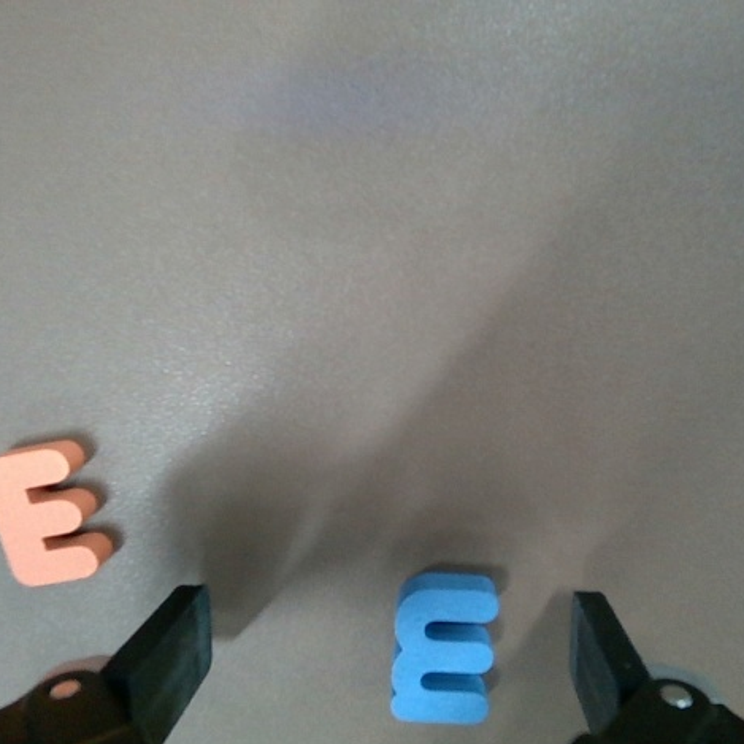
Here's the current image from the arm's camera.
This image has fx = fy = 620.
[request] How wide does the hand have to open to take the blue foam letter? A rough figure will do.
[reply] Approximately 23 mm.
